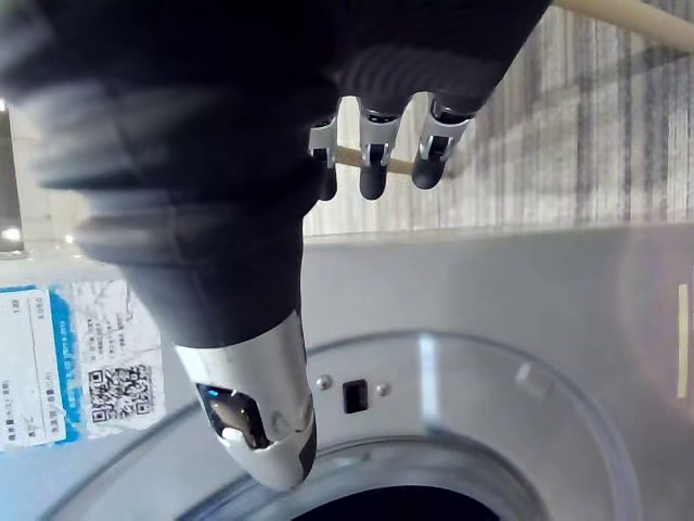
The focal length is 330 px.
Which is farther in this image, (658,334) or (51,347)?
(658,334)

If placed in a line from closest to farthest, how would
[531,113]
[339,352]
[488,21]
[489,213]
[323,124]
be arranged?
[488,21] < [323,124] < [339,352] < [531,113] < [489,213]

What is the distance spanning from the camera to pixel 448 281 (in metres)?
0.185

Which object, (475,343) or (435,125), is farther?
(475,343)

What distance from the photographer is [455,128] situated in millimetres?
134

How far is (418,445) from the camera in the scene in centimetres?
18.7

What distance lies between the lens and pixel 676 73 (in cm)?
34.6

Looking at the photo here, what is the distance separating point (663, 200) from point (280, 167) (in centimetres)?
51.0

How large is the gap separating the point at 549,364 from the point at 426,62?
21.5 cm

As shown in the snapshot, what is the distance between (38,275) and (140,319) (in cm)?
3.9

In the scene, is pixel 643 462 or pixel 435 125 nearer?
pixel 435 125

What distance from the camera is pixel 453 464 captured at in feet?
0.633

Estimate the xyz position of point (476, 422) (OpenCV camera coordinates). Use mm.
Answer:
(83, 89, 196)

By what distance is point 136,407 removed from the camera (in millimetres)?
135

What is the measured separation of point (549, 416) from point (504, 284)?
3.75 inches

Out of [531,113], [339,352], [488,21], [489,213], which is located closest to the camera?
[488,21]

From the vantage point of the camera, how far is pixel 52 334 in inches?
4.94

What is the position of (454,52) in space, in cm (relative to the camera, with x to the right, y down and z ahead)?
(2.2, -4.1, 6.1)

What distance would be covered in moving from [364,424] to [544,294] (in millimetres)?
139

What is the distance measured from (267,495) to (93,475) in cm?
7.7

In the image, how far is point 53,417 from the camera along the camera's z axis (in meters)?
0.126

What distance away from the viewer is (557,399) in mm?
214

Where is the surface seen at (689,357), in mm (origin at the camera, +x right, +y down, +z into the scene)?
(285, 68, 260)
